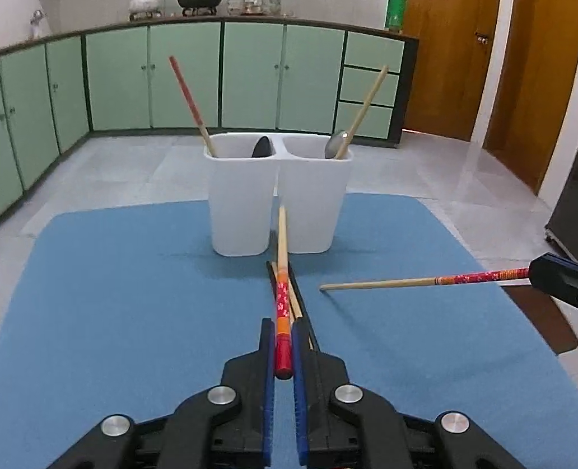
[request] Tell me the distance from the viewpoint to point (x=396, y=59).
[reply] 1.84 m.
[request] How far does point (x=512, y=181) lie from the point of view of this shot?
[reply] 2.09 m.
[request] Is point (x=206, y=153) nearer to the camera than point (x=518, y=132), or the other way round?
[reply] Point (x=206, y=153).
[request] In terms of distance from the camera, does point (x=239, y=274) exceed point (x=446, y=92)? Reply YES or NO.
[reply] NO.
